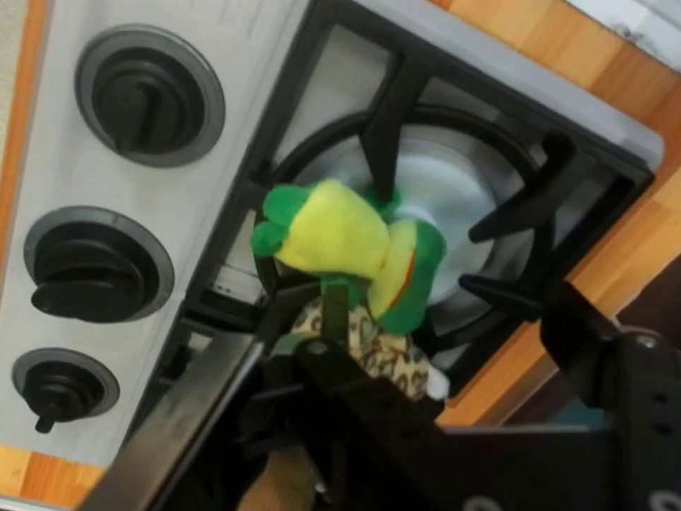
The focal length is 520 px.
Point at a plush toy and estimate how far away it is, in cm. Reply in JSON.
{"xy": [325, 231], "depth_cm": 16.8}
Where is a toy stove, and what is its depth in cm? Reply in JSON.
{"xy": [211, 100], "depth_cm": 17.5}
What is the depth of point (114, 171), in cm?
19.0
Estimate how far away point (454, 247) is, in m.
0.203
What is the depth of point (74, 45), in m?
0.168
